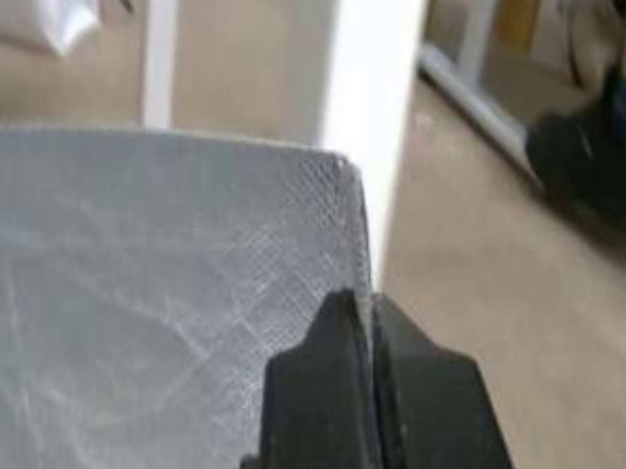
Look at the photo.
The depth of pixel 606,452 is 61.1 centimeters.
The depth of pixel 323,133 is 20.6 centimeters.
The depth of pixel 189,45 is 136.1 centimeters.
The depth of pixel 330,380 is 11.4 centimeters.
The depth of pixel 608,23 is 176.5 centimeters.
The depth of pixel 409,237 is 89.6 centimeters.
